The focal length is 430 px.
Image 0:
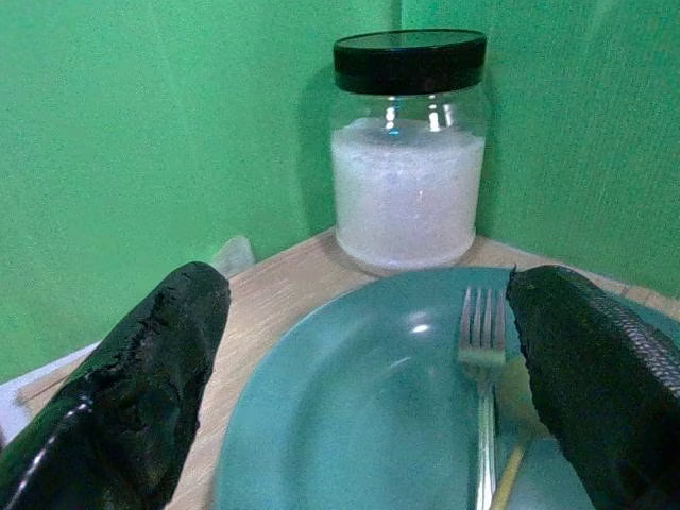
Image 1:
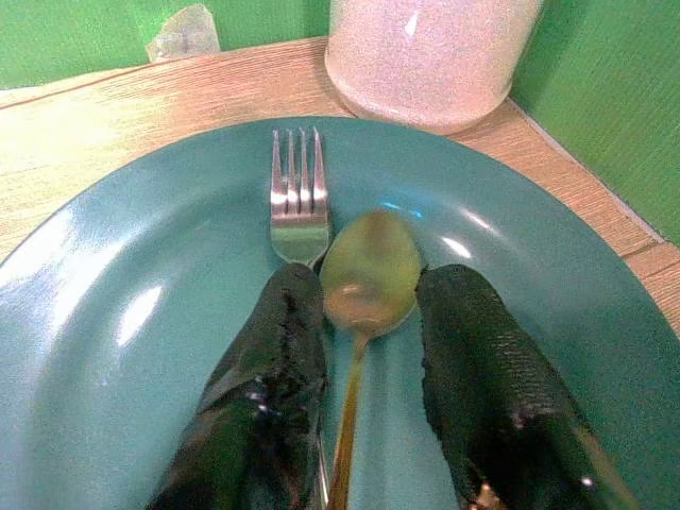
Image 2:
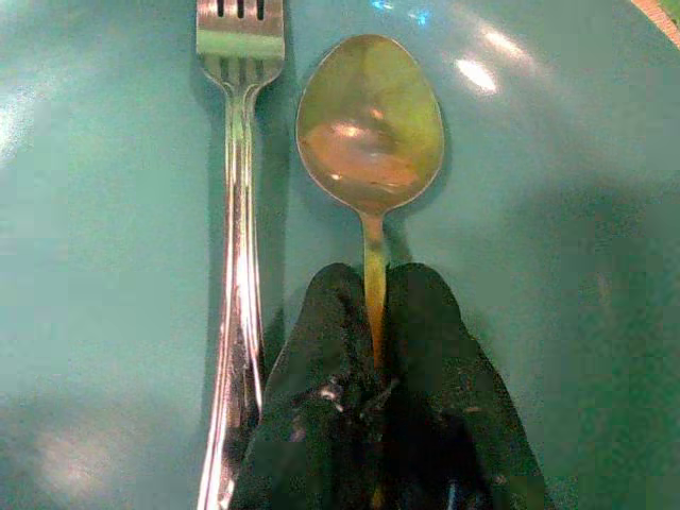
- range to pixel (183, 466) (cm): 8.7
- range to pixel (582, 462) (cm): 9.2
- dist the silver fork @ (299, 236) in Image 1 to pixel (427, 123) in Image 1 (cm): 9.6
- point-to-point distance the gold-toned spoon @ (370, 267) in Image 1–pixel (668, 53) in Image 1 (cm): 16.2
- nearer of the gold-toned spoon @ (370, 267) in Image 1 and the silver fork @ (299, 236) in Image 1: gold-toned spoon
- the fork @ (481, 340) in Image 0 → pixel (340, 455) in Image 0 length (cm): 9.5
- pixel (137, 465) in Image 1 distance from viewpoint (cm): 12.5
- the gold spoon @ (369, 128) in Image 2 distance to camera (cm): 10.4
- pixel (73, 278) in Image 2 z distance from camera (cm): 9.5
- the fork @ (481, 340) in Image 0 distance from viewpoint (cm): 23.1
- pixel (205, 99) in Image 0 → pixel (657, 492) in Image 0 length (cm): 28.3
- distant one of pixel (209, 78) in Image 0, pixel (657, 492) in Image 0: pixel (209, 78) in Image 0
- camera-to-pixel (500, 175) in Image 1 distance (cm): 17.7
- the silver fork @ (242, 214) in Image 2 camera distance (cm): 9.7
